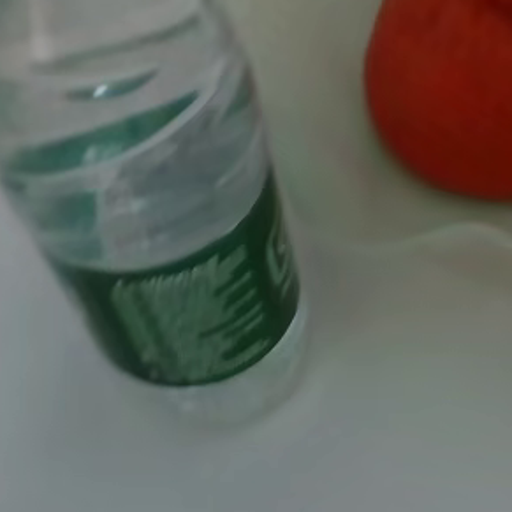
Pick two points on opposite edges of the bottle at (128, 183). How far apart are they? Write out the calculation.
Actual size ≈ 5.7 cm
Edge pixels: (14, 211), (267, 151)
Size in pixels = √((267 - 14)² + (211 - 151)²) = 260 px
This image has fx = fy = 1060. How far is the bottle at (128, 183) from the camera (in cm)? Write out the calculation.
Distance = focal length × actual size / size in pixels = 1060 × 5.7 / 260 = 23.2 cm
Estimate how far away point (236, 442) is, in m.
0.299
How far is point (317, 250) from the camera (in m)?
0.328
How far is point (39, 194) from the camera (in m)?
0.223
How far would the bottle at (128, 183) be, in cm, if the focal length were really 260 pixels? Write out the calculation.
Distance = focal length × actual size / size in pixels = 260 × 5.7 / 260 = 5.7 cm
